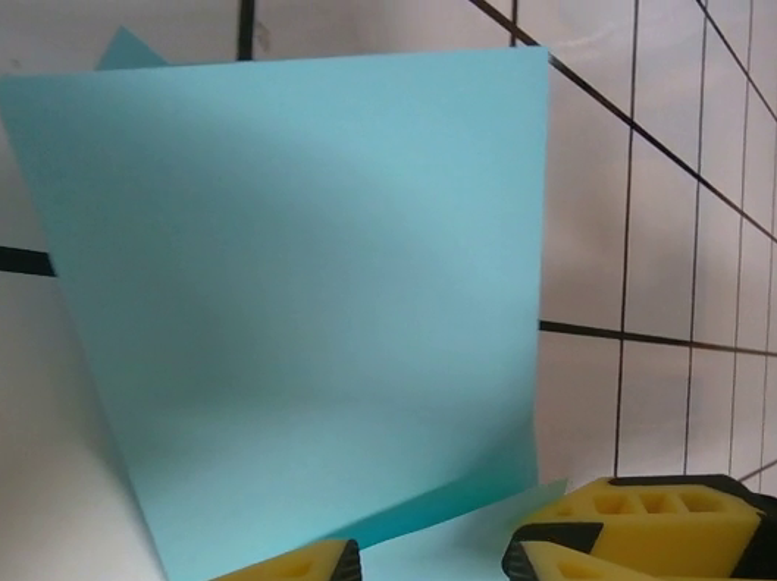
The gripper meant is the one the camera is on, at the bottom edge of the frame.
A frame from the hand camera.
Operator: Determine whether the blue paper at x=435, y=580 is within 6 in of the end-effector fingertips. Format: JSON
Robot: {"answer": true}
